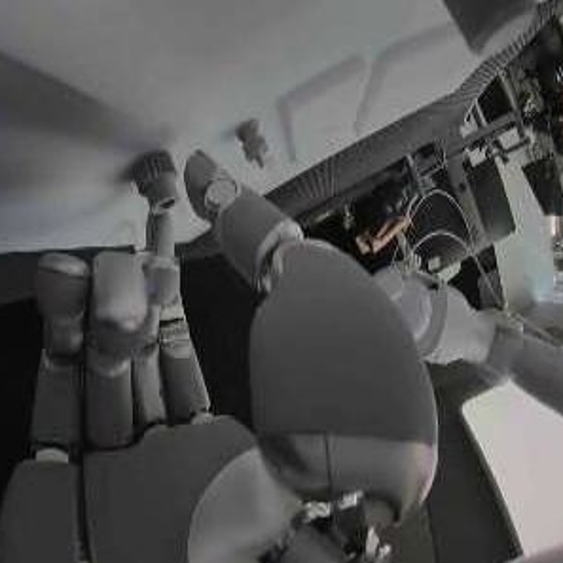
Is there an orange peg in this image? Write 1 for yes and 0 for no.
0
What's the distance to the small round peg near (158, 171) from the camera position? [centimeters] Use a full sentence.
The small round peg near (158, 171) lies at roughly 10.9 centimetres from the camera.
